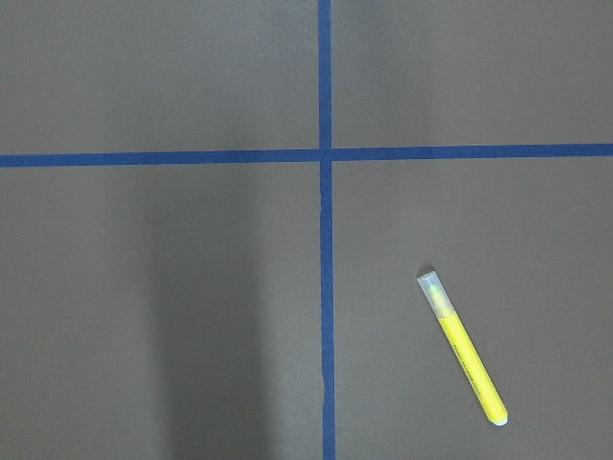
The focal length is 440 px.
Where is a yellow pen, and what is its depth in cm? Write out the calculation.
Pixel: (462, 360)
Edges: (424, 270), (502, 424)
Size in pixels = √((502 - 424)² + (424 - 270)²) = 173 px
Actual size ≈ 13.8 cm
Distance from the camera = focal length × actual size / size in pixels = 440 × 13.8 / 173 = 35.1 cm
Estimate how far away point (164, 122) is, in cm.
36.4
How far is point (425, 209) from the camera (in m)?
0.36
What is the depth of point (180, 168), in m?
0.36
